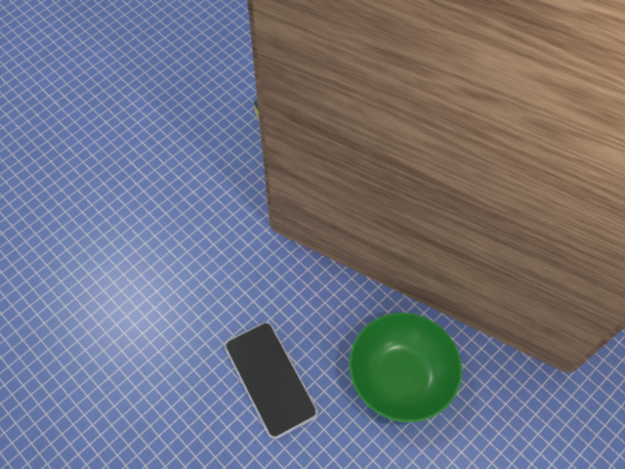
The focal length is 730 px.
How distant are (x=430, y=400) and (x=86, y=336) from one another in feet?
1.500

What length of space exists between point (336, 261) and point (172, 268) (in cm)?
22.9

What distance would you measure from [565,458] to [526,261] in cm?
29.2

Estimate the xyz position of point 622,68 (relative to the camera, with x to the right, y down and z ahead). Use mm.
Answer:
(214, -114, 511)

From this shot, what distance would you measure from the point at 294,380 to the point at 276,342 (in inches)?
2.21

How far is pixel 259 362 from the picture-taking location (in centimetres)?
95.1

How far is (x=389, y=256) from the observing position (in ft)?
3.049

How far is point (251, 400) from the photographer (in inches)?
36.59

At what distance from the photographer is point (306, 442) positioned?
2.997ft

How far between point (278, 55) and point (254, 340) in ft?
1.355

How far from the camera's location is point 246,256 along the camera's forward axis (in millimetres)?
1028

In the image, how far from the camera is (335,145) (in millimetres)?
775

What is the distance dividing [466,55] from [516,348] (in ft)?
1.676

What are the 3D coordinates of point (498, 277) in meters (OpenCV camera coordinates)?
(0.211, 0.048, 0.835)

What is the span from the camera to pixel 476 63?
57.5 cm

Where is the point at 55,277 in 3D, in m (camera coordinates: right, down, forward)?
(-0.356, 0.059, 1.012)

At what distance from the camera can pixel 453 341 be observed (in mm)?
930

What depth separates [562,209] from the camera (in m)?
0.675
